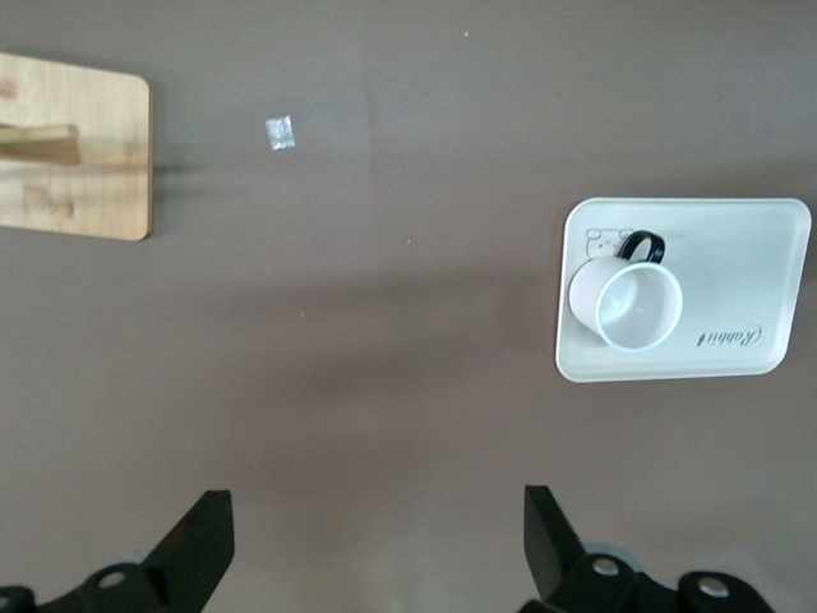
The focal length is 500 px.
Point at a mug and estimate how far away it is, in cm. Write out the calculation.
Location: (628, 300)
Endpoints: (605, 256), (660, 342)
Apparent span = sqrt((660 - 605)^2 + (342 - 256)^2) = 102 px
Physical span ≈ 10.9 cm
Distance = focal length * physical span / apparent span = 500 * 10.9 / 102 = 53.4 cm
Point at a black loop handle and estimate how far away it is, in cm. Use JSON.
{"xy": [631, 243], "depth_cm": 55.4}
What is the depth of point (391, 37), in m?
0.497
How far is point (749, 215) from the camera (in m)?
0.582
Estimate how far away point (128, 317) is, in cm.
53.4
